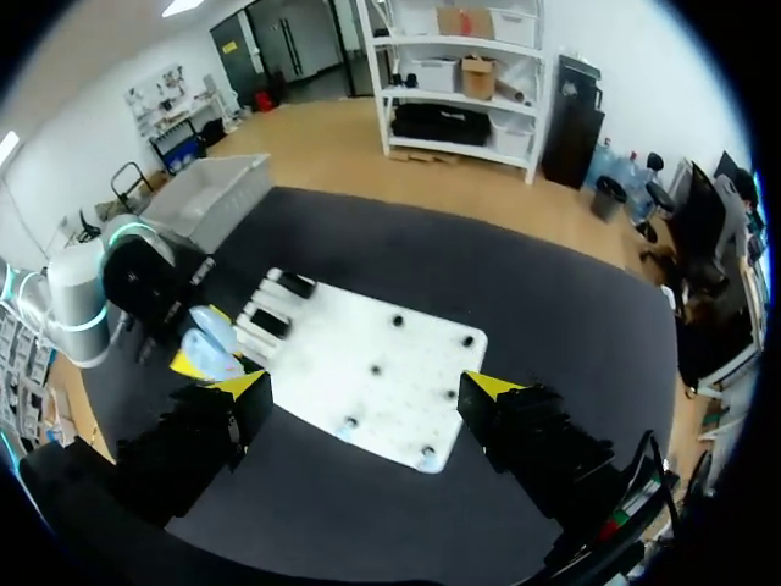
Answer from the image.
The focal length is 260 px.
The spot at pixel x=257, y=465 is 0 millimeters above the table.
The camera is 267 millimeters above the table.
